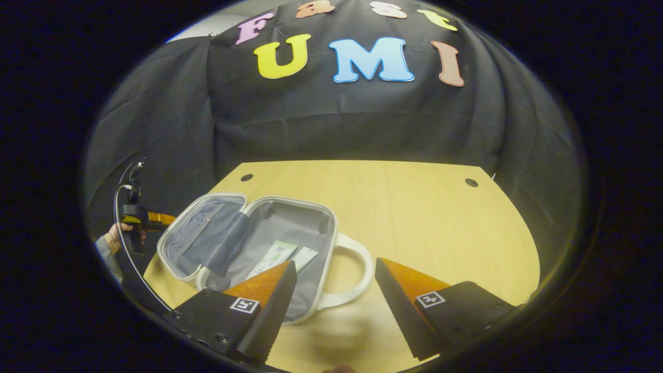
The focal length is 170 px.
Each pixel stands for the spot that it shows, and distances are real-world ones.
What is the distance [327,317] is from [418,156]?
75.6 centimetres

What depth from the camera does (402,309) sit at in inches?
3.00

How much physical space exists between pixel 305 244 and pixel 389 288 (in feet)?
0.820

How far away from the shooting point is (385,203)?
1.414 feet

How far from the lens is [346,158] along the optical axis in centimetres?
75.3

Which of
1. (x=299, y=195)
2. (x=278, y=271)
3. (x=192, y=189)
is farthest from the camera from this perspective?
(x=192, y=189)

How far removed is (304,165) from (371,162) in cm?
26.2

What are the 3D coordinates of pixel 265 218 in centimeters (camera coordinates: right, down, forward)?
(-15.2, 4.4, 39.2)

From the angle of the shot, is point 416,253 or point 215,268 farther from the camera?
point 416,253

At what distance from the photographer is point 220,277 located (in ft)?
0.782

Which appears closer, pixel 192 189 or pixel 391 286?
pixel 391 286

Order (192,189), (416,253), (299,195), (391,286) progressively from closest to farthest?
1. (391,286)
2. (416,253)
3. (299,195)
4. (192,189)

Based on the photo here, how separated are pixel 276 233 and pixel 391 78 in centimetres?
74.5

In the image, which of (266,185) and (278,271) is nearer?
(278,271)

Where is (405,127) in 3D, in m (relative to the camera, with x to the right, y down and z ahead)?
(0.320, -0.359, 0.603)

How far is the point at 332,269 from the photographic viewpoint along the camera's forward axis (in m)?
0.296

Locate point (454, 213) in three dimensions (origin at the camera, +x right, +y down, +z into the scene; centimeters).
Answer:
(33.3, 3.1, 36.5)

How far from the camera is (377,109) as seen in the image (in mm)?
580

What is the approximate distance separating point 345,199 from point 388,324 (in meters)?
0.360

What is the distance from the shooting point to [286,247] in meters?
0.328

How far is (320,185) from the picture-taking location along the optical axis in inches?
20.97

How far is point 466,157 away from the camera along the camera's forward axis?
0.599 metres

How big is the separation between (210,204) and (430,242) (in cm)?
55.5
